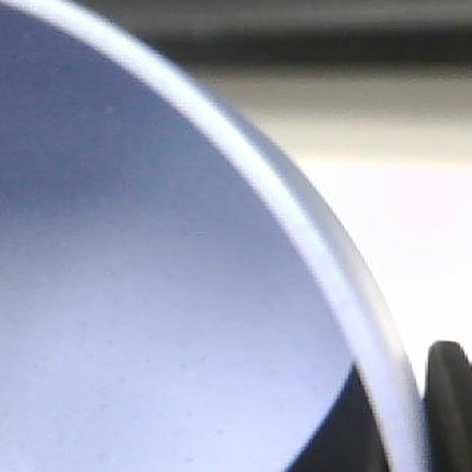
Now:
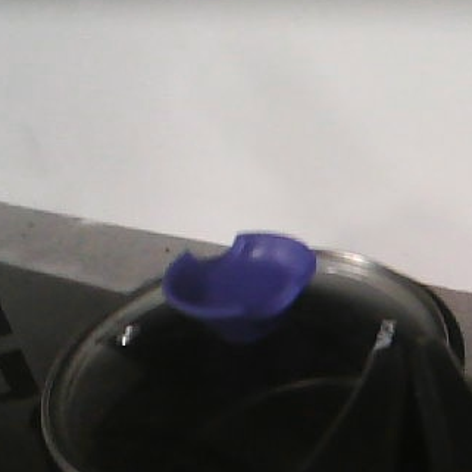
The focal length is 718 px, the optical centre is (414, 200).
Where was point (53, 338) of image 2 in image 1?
out of view
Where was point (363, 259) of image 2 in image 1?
out of view
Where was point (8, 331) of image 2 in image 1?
out of view
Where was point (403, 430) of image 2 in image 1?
on the gripper
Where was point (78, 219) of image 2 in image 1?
out of view
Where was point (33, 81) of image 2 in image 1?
out of view
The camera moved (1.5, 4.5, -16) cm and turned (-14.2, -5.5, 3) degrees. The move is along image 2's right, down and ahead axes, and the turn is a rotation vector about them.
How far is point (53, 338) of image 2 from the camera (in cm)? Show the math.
In image 1: out of view, so can't triangulate
Depth by eye ≈ 60.8 cm
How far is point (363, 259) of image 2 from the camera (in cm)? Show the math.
In image 1: out of view, so can't triangulate
Depth by eye ≈ 38.1 cm
